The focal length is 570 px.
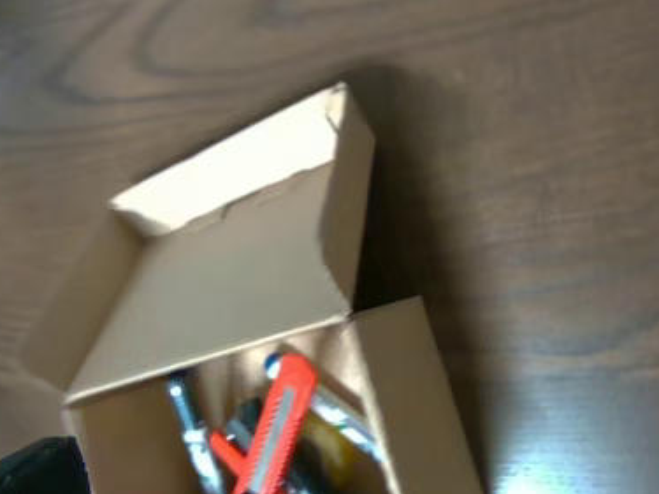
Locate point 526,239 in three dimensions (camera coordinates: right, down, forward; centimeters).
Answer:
(10.8, -0.4, 30.5)

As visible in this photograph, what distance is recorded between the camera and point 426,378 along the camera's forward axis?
0.987 feet

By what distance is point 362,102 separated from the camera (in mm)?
348

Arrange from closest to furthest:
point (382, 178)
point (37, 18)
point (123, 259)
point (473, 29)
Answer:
point (473, 29)
point (382, 178)
point (123, 259)
point (37, 18)

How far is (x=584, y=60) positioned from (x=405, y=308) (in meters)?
0.16

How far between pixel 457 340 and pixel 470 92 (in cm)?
14.0

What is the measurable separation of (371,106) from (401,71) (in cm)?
2.7

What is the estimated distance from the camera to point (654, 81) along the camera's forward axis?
0.27 meters

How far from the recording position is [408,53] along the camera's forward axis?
1.093ft

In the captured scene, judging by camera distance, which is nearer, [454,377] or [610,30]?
[610,30]

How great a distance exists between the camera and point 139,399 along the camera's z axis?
1.205ft

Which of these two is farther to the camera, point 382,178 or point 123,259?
point 123,259

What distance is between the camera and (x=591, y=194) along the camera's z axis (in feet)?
0.95

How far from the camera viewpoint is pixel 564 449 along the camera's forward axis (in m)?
0.30

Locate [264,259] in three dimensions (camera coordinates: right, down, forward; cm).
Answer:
(-3.5, 0.7, 31.5)

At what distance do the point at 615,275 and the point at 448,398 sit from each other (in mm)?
113

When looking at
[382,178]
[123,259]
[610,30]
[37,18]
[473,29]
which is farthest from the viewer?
[37,18]

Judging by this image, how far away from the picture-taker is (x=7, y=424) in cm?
51.9

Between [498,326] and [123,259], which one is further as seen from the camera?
[123,259]

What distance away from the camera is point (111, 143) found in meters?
0.44

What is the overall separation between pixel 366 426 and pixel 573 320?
13.6cm

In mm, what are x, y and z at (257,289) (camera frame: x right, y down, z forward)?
(-37, 22, 297)

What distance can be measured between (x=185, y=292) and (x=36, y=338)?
0.09m
